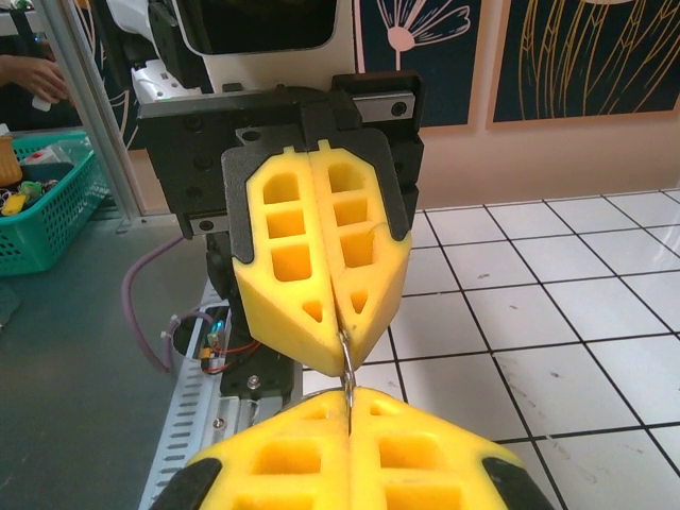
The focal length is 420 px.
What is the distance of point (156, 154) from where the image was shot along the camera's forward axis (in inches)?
5.46

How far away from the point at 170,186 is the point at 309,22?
73 millimetres

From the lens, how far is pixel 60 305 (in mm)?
541

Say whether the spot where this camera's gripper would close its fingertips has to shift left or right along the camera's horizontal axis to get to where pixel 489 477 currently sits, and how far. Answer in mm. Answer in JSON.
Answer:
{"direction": "right", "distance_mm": 19}

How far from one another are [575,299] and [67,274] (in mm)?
678

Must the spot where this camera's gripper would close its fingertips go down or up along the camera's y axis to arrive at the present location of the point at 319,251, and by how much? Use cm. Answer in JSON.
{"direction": "up", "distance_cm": 3.7}

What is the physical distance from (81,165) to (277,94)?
2.119 feet

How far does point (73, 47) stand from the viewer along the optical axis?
0.567 m

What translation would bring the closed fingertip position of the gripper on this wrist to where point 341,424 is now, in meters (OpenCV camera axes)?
(-0.002, -0.005, -0.019)

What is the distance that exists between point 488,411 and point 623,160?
60.0 centimetres

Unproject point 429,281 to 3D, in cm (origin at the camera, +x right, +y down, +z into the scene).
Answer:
(11.6, 2.8, 54.1)

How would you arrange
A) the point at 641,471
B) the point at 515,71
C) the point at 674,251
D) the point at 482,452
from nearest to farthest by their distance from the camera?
the point at 482,452, the point at 641,471, the point at 674,251, the point at 515,71

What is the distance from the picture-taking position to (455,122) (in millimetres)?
685

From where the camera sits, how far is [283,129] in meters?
0.140

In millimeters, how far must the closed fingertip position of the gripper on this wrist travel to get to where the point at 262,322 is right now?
39

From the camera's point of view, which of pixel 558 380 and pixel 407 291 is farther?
pixel 407 291

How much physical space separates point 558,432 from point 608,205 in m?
0.456

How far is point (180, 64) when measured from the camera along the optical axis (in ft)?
0.783

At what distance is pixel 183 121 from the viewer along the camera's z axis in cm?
13.3

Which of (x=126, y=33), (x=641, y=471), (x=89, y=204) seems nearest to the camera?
(x=641, y=471)

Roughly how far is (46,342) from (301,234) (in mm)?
504

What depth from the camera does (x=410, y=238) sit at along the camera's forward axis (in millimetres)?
121

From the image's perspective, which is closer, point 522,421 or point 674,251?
point 522,421

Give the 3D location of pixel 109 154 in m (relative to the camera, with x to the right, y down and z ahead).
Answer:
(-0.361, -0.165, 0.655)

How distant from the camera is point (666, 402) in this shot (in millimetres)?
379

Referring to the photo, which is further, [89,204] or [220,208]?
[89,204]

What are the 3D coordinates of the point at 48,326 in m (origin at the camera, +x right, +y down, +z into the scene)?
(-0.357, 0.082, 0.509)
